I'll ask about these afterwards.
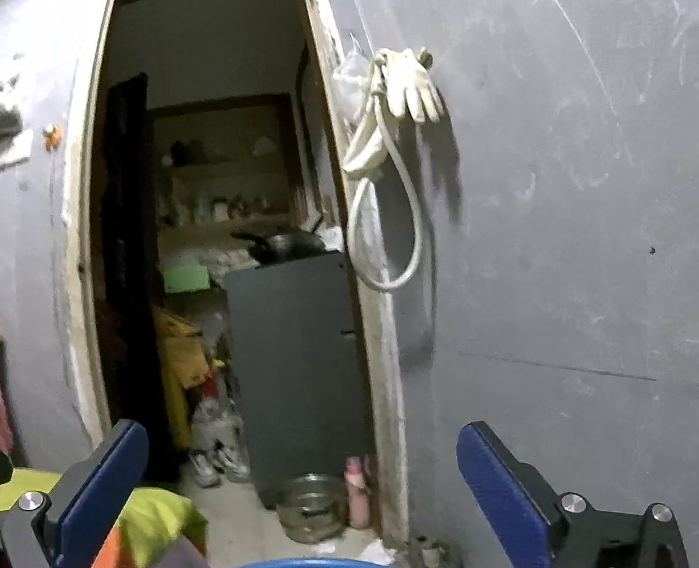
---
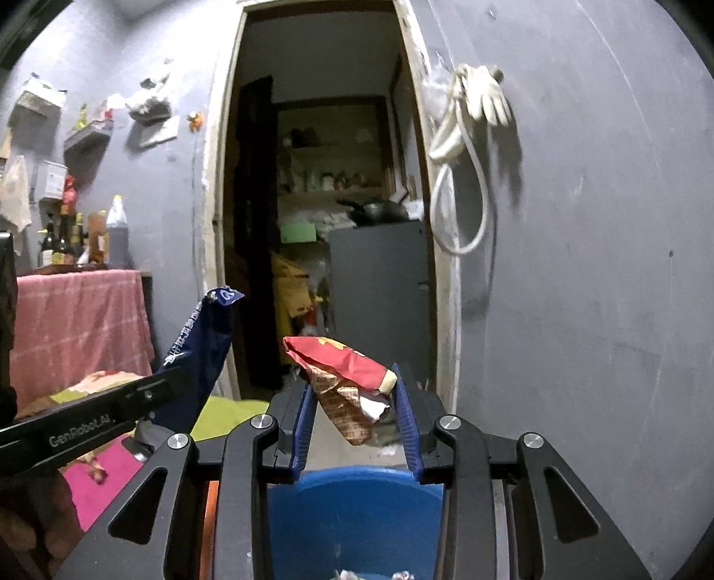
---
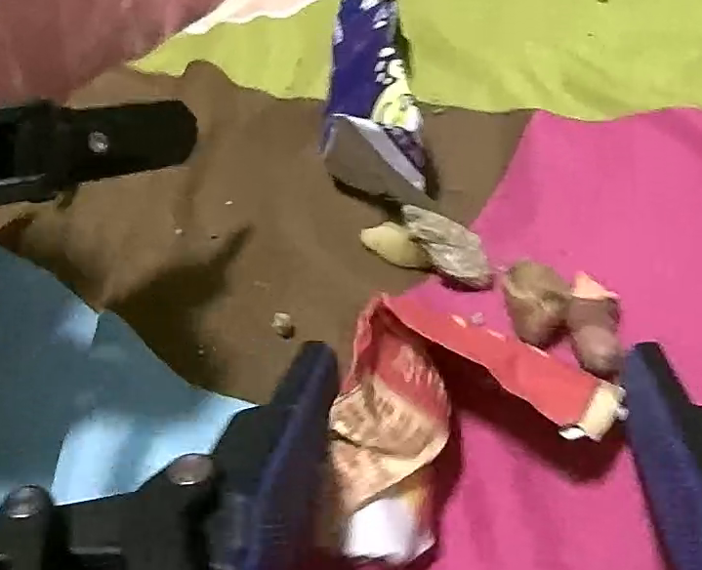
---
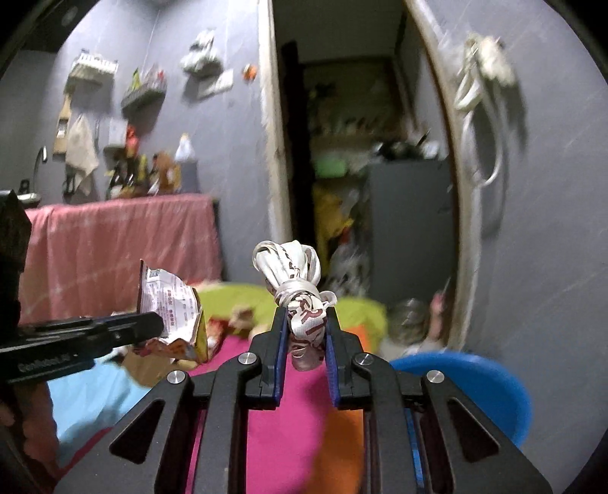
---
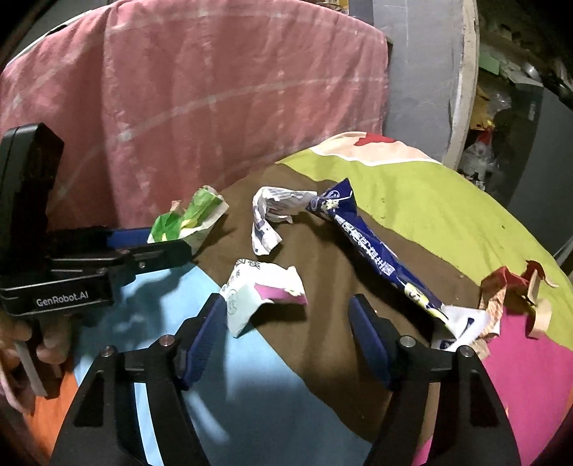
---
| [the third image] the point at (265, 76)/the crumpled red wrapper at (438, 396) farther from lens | the point at (265, 76) |
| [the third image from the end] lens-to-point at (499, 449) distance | 0.12 m |
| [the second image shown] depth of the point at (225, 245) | 0.83 m |
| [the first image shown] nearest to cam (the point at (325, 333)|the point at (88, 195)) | the point at (88, 195) |
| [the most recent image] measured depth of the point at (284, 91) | 0.25 m |
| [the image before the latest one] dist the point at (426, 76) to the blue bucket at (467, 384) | 1.63 m |
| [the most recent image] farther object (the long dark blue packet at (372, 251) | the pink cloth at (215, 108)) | the pink cloth |
